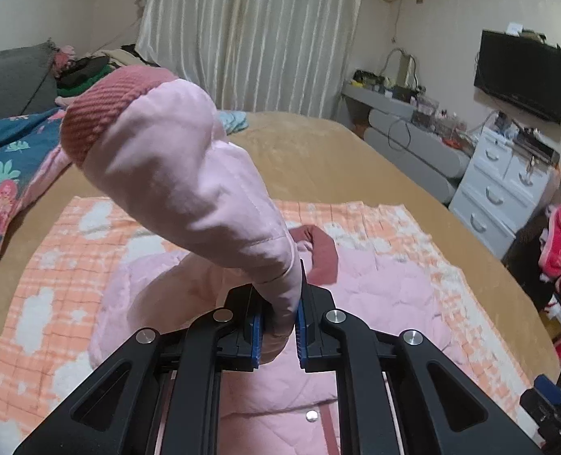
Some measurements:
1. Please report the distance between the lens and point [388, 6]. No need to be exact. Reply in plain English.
The camera's distance to point [388, 6] comes out to 188 centimeters.
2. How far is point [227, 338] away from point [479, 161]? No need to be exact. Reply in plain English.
Between point [227, 338] and point [479, 161], the distance is 166 centimeters.
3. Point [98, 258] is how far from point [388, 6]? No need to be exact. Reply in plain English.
Straight-line distance, point [388, 6] to point [98, 258]: 348 centimeters.
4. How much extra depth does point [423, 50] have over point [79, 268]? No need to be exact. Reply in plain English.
Along the viewing axis, point [423, 50] lies beyond point [79, 268] by 131 centimeters.
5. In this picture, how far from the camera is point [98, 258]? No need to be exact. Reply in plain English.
Point [98, 258] is at a depth of 40 centimeters.
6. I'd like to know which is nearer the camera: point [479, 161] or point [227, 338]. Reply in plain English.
In the comparison between point [479, 161] and point [227, 338], the closer to the camera is point [227, 338].
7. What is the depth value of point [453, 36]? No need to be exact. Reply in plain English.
The estimated depth of point [453, 36] from the camera is 129 centimeters.
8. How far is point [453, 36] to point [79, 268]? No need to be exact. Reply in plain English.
Taking depth into account, point [453, 36] and point [79, 268] are 273 centimeters apart.
